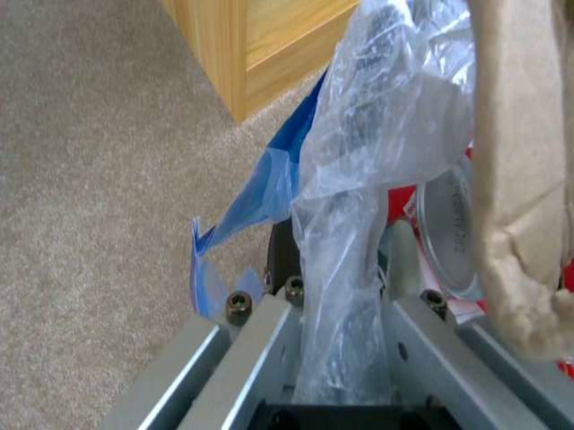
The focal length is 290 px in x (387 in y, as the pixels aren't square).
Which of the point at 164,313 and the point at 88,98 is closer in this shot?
the point at 164,313

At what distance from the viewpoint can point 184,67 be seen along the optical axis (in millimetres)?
545

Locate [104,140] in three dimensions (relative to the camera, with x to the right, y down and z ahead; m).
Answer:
(-0.300, -0.095, 0.475)

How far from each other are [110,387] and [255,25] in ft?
1.392

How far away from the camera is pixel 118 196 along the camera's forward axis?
0.450m

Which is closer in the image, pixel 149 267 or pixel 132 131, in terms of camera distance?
pixel 149 267

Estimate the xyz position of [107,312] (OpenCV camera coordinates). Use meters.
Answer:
(-0.246, 0.098, 0.396)

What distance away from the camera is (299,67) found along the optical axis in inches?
21.51

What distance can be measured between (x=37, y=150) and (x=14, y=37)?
7.56 inches

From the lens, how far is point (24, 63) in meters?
0.499

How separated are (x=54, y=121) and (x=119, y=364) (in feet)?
1.059

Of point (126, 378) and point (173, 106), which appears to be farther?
point (173, 106)

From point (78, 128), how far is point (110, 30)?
0.171 metres

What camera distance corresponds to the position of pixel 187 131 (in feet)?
1.652

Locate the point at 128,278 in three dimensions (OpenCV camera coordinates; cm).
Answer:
(-22.6, 6.5, 41.4)

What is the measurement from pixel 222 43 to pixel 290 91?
0.162 m

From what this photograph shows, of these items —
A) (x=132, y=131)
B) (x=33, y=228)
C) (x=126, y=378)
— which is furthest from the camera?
(x=132, y=131)

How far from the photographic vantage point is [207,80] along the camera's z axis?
1.781 feet

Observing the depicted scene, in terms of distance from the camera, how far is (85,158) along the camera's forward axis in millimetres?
460

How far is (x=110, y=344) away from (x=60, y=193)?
19.7 cm

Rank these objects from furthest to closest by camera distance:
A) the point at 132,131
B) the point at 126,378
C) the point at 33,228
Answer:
the point at 132,131 → the point at 33,228 → the point at 126,378

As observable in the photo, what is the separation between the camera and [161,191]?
1.517ft

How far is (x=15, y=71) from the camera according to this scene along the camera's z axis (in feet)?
1.611
